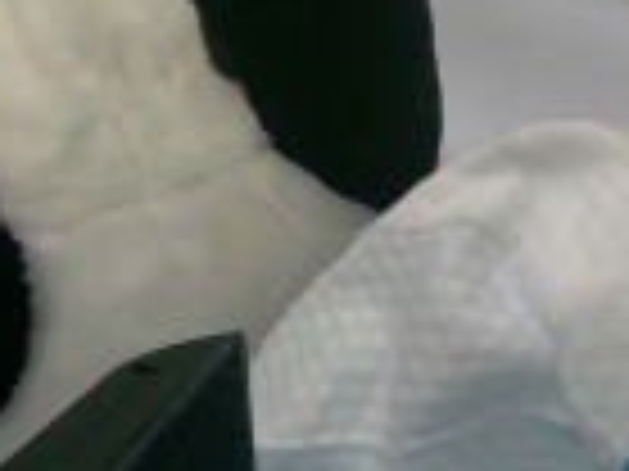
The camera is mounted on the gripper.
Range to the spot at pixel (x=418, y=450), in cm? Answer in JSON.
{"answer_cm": 13.2}
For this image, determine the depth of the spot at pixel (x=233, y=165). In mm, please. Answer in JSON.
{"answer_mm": 211}
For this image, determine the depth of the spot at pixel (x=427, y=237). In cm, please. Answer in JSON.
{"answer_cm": 13.0}
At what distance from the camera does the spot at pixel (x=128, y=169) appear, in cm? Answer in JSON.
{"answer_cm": 20.5}
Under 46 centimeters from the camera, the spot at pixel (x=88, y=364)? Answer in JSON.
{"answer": true}
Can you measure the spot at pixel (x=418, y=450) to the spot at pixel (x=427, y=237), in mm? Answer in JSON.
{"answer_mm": 29}
